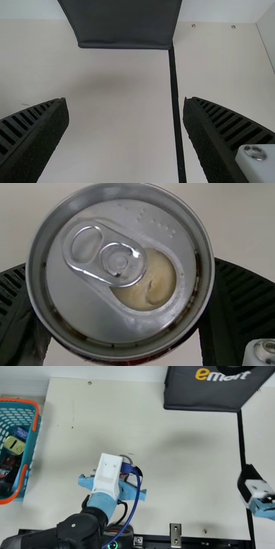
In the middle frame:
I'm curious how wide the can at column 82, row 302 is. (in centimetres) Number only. 6.2
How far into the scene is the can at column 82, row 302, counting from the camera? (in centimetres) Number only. 9.9
